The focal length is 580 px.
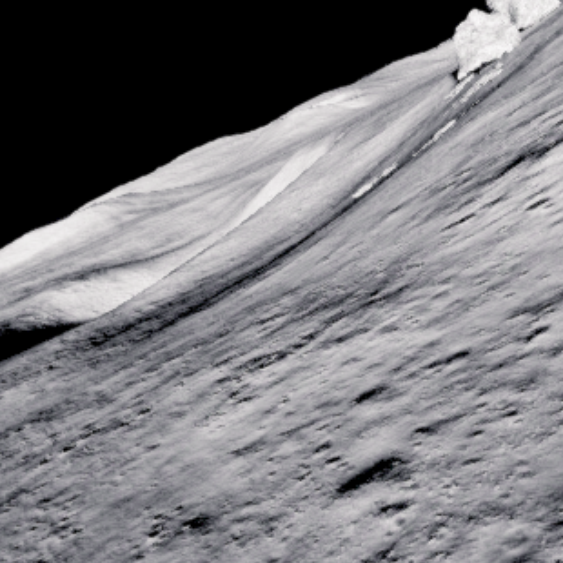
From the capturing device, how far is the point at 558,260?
1450cm

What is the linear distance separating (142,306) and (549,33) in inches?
1946

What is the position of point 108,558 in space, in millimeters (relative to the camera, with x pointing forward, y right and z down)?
(14826, -4141, 6641)

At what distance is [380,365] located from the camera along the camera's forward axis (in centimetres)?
1558

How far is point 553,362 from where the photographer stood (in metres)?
11.3

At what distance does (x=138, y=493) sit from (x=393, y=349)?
8.37 m

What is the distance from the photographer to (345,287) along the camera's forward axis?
76.4 feet

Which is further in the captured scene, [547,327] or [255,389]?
[255,389]

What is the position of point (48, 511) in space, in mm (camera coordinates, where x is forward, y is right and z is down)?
(20047, -7557, 7430)

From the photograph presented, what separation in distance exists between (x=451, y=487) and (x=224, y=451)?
8095 mm

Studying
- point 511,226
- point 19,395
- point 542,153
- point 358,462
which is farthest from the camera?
point 19,395

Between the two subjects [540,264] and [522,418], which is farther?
[540,264]

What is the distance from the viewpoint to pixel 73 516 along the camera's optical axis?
1843 centimetres

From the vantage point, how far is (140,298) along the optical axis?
71971 mm

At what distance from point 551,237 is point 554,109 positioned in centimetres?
1228

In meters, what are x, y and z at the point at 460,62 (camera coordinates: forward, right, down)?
(60.27, 19.41, -23.73)

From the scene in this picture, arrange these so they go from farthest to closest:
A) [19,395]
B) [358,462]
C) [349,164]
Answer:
[349,164] → [19,395] → [358,462]

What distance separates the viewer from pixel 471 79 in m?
59.2

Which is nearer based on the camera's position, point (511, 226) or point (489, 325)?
point (489, 325)

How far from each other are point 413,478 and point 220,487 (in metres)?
5.86

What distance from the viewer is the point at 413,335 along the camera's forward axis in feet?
52.5

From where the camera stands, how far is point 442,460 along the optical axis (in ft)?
35.2

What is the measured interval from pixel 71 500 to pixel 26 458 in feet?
31.5
